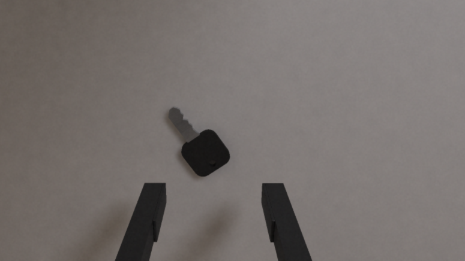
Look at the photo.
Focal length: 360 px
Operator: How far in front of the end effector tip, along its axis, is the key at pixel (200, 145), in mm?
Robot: 25 millimetres
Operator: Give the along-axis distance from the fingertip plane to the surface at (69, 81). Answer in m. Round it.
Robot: 0.03 metres
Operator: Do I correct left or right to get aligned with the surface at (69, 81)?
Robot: left
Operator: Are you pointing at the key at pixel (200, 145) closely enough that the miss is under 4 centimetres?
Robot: yes
